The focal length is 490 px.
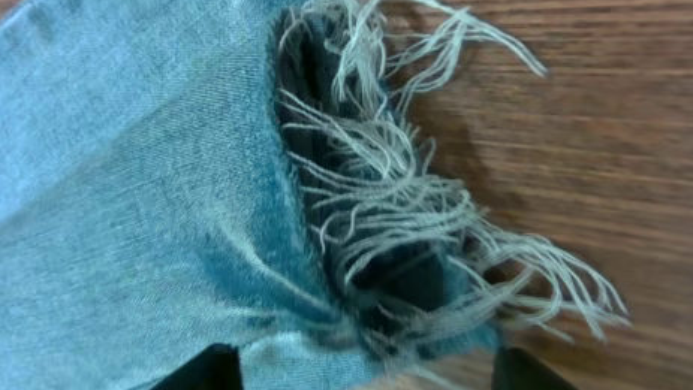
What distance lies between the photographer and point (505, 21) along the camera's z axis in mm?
92

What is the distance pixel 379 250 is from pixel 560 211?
0.04m

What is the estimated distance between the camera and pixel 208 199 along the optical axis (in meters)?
0.12

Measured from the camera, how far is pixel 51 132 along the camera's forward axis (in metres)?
0.15

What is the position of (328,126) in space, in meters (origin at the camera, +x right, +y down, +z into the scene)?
(-0.004, -0.015, 0.104)

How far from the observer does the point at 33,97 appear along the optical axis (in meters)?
0.16

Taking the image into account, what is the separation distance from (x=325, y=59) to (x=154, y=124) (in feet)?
0.17

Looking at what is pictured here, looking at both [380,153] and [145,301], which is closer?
[380,153]

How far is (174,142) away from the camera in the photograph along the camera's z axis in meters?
0.12

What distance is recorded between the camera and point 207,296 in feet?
0.42

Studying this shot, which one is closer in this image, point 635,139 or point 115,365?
point 635,139

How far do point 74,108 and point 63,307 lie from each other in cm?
6.2

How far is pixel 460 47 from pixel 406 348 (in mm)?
65

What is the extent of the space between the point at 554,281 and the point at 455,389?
3.5 cm

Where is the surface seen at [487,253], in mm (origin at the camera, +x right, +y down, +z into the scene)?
(30, 12, 102)

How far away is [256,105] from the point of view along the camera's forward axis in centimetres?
11.1

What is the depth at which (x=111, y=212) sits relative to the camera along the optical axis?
0.14m

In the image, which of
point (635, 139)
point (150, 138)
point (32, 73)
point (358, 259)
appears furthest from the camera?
point (32, 73)

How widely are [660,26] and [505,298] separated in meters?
0.06

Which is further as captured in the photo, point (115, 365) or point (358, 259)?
point (115, 365)

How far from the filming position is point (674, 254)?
0.282 feet

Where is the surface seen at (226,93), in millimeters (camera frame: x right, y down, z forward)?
(-28, -24, 115)

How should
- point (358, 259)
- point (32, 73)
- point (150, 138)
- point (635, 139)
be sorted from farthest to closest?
1. point (32, 73)
2. point (150, 138)
3. point (358, 259)
4. point (635, 139)
